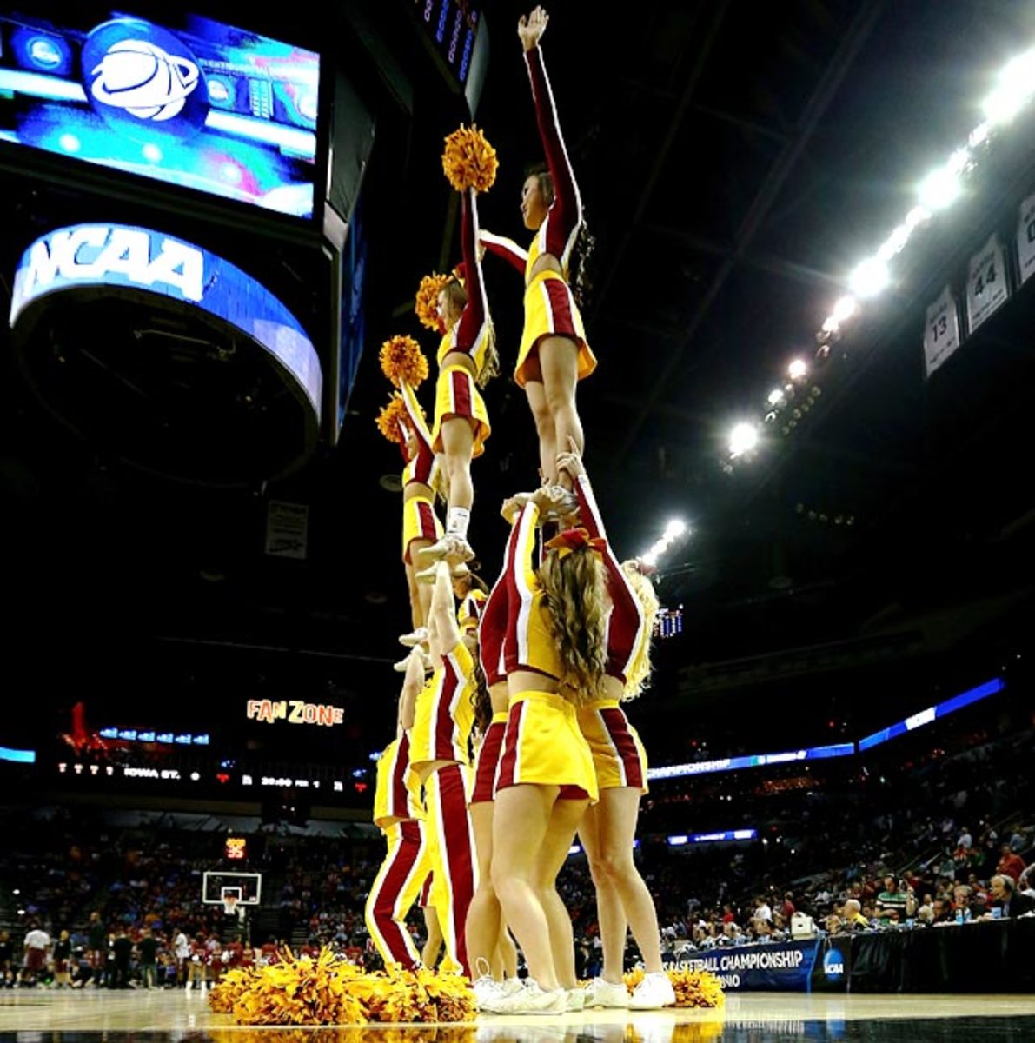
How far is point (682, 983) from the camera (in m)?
3.85
